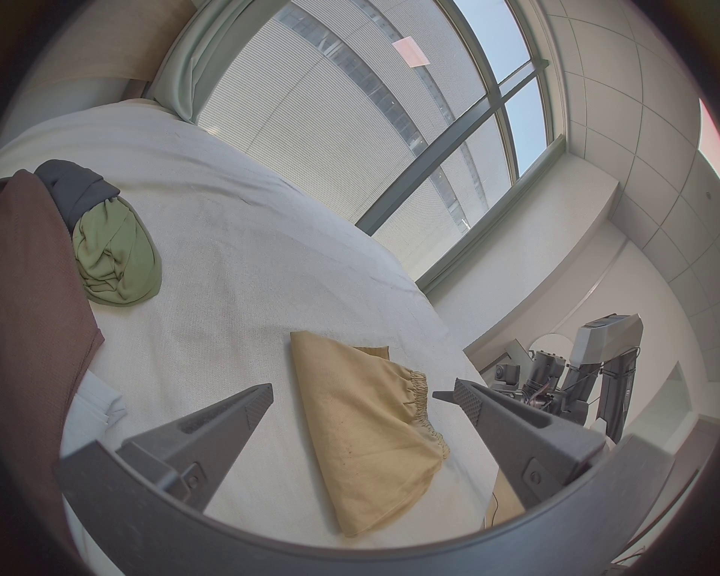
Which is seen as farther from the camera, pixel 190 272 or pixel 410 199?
pixel 410 199

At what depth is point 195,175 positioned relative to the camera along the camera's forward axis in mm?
327

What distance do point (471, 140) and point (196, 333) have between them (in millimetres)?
1948

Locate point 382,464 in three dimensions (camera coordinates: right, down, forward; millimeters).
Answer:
(24, 188, 162)

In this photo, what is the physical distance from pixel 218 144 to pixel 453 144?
56.83 inches

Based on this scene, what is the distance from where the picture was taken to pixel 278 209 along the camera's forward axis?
56.0 centimetres

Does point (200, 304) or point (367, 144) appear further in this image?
point (367, 144)

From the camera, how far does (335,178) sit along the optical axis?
1181mm

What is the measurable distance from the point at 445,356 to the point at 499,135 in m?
2.008

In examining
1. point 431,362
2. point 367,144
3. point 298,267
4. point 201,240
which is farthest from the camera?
point 367,144

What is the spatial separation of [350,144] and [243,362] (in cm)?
130.9

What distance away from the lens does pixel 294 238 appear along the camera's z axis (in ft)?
1.624

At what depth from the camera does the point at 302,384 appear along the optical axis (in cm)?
20.6

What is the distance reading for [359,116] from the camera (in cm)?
93.0

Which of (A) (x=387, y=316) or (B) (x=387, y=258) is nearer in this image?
(A) (x=387, y=316)

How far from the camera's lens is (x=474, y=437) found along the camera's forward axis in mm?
410

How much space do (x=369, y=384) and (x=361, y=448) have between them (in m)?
0.100

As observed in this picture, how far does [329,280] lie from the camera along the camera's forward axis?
47.2cm

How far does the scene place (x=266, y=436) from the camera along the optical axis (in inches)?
5.92

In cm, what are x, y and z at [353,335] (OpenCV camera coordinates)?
(-1.4, 9.2, 37.8)

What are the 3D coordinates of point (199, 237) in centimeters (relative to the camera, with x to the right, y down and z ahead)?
(-25.3, -8.2, 24.8)

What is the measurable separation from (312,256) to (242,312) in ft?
0.954

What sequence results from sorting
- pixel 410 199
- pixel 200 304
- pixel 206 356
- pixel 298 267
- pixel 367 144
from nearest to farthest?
pixel 206 356 → pixel 200 304 → pixel 298 267 → pixel 367 144 → pixel 410 199
